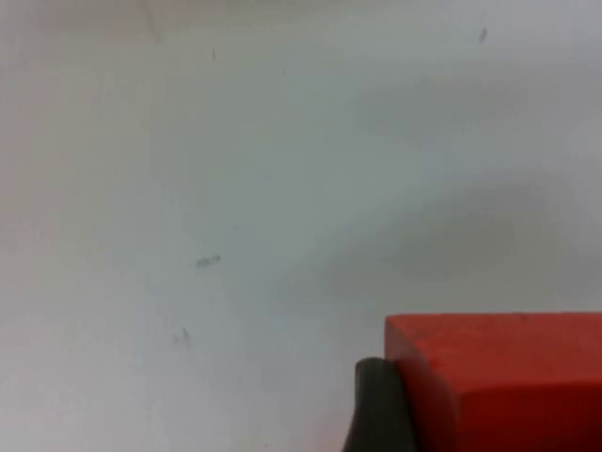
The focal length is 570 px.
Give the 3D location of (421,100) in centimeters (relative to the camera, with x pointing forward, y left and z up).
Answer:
(30.5, -6.4, 7.5)

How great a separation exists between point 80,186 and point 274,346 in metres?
0.123

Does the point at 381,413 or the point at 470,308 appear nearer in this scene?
the point at 381,413

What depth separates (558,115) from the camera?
0.315 m

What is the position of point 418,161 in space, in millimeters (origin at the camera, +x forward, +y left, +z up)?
(303, -62, 43)

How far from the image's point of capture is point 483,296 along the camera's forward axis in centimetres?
30.6

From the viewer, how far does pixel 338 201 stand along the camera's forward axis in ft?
0.974

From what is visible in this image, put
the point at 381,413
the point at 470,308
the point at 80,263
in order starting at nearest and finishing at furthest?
the point at 381,413, the point at 80,263, the point at 470,308

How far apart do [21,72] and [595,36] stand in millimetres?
301

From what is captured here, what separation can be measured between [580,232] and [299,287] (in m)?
0.157

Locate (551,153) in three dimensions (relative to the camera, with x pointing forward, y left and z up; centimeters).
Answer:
(31.4, -13.6, 4.8)

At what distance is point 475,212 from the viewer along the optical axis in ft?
1.007

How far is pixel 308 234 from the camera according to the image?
294 mm

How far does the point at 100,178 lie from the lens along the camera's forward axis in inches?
11.05

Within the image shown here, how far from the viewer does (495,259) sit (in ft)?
1.009

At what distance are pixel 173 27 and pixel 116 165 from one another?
0.243ft

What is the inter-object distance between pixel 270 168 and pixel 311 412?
12.6cm

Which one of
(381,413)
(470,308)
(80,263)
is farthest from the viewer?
(470,308)

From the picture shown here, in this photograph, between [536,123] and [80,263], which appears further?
[536,123]

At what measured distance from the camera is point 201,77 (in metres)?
0.289

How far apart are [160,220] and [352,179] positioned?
10.0 cm

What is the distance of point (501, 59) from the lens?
1.021 feet
